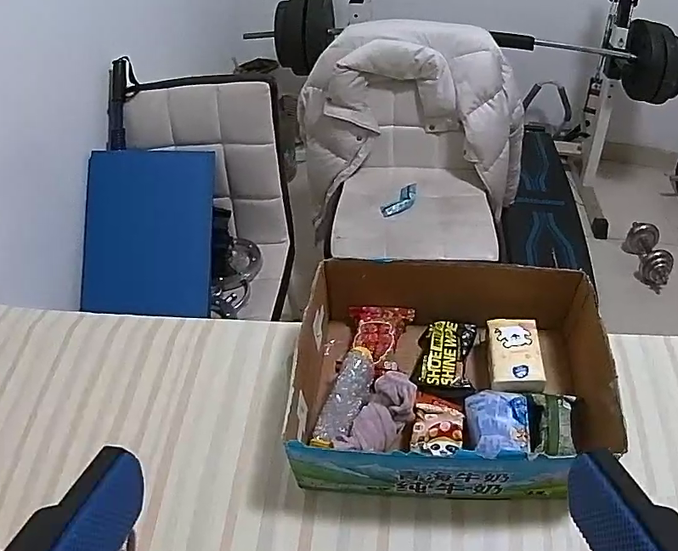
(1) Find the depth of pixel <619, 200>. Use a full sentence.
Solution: Along the camera's viewing axis, pixel <619, 200> is 201.6 cm out.
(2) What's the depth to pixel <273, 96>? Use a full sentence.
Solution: The z-distance from the camera to pixel <273, 96> is 106.8 cm.
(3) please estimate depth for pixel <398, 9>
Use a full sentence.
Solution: Pixel <398, 9> lies at roughly 187.2 cm from the camera.
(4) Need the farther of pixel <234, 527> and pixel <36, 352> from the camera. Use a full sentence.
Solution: Comparing how far pixel <234, 527> and pixel <36, 352> are from the camera, the farther is pixel <36, 352>.
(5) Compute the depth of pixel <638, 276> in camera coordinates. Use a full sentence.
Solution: From the lens, pixel <638, 276> is about 169.1 cm away.
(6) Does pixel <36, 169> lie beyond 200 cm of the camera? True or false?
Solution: False
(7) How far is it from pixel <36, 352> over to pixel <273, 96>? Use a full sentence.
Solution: Between pixel <36, 352> and pixel <273, 96>, the distance is 69.8 cm.
